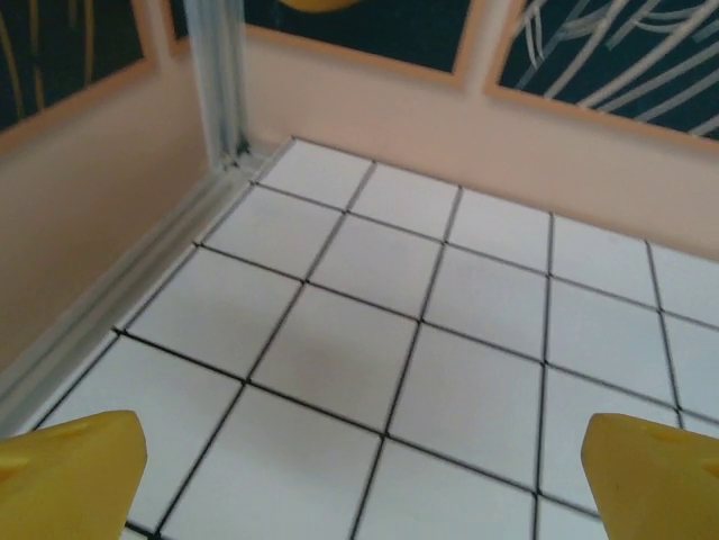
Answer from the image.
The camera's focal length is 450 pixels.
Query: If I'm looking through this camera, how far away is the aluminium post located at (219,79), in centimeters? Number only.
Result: 46.9
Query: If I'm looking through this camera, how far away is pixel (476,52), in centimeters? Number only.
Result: 40.1
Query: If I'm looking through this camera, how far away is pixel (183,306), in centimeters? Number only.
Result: 33.9
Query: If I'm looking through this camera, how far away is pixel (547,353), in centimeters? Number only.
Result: 34.7
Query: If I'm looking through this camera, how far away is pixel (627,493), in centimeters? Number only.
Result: 7.7
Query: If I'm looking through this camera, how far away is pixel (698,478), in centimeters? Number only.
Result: 6.4
